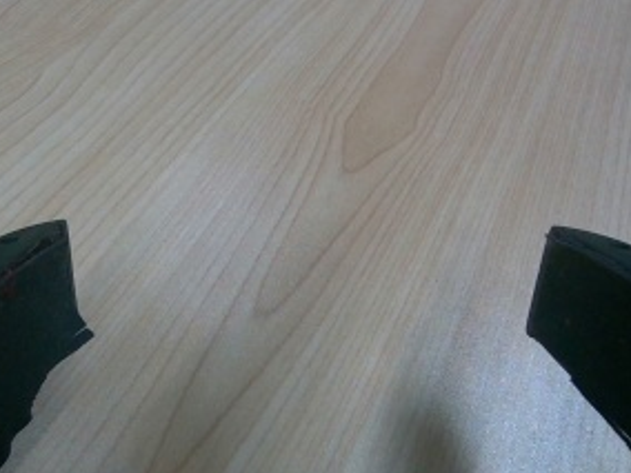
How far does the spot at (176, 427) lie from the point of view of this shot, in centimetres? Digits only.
11.1
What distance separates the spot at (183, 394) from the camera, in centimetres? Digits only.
11.6
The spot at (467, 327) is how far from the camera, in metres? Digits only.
0.133
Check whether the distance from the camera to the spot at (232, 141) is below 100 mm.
no
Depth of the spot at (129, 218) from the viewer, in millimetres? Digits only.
144
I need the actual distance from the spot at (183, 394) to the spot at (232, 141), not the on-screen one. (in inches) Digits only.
3.5
